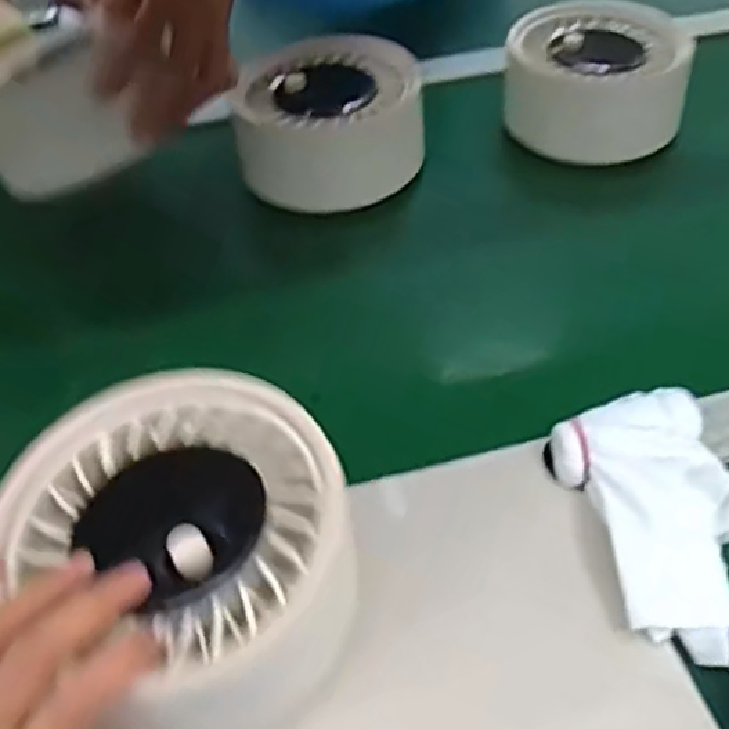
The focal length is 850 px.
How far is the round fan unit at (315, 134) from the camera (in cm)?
64.7
